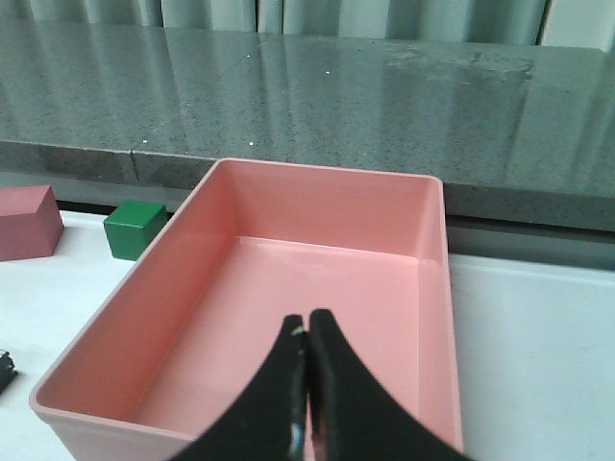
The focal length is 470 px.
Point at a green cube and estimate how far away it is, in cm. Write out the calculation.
Position in the image: (135, 221)
Edge pixels: (111, 251), (149, 203)
Size in the image = sqrt((149 - 111)^2 + (251 - 203)^2) = 61 px
Physical size: about 6.7 cm
Distance = focal length * physical size / size in the image = 470 * 6.7 / 61 = 51.6 cm
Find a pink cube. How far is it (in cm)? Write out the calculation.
Position in the image: (31, 221)
Edge pixels: (31, 186), (31, 257)
Size in the image = 257 - 186 = 71 px
Physical size: about 7.9 cm
Distance = focal length * physical size / size in the image = 470 * 7.9 / 71 = 52.3 cm
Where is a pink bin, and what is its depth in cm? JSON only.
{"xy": [270, 240], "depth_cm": 55.8}
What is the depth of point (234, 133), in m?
0.59
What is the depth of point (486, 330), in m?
0.45
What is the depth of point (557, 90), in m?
0.76
